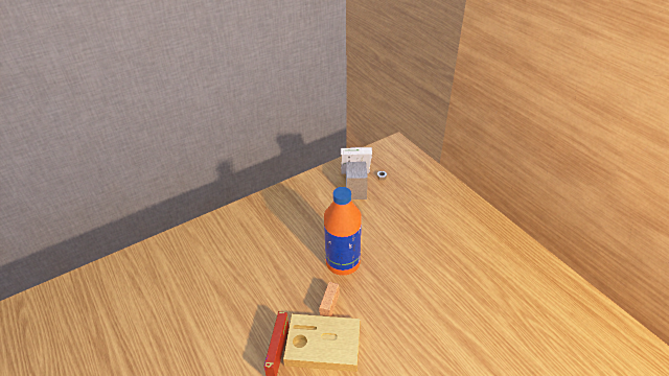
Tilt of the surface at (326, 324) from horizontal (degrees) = 0 deg
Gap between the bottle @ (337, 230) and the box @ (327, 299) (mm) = 42 mm
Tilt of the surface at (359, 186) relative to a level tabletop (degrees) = 90 deg
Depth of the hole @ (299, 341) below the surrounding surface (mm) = 15 mm
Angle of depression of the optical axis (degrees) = 43 deg
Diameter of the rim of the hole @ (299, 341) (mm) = 23 mm
